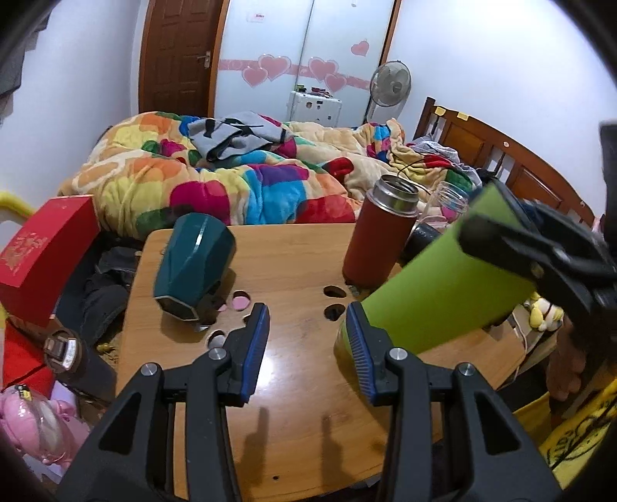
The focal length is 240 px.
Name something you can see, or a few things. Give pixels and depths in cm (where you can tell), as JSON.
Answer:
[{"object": "wooden table", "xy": [293, 425], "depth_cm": 15.2}, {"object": "green cup", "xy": [436, 305]}]

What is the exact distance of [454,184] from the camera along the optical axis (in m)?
0.749

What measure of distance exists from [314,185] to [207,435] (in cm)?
57.0

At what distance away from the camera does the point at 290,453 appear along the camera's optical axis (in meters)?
0.132

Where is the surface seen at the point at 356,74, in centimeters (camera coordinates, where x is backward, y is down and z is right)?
(-180.6, -169.4, 46.0)

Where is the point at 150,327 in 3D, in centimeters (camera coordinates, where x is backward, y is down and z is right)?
(-18.9, 7.8, -15.9)

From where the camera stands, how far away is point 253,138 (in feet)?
2.229

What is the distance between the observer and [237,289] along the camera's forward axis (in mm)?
251

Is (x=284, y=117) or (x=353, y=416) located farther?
(x=284, y=117)

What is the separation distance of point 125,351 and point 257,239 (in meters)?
0.222

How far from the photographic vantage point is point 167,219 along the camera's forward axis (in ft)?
1.404

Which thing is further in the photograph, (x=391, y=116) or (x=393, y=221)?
(x=391, y=116)

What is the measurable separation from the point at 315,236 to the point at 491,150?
4.572 ft

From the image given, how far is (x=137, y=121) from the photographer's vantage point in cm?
67.4

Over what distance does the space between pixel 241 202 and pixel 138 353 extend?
1.259 ft

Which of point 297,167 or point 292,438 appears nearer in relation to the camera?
point 292,438

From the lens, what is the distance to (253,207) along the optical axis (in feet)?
1.643

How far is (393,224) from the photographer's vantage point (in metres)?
0.223
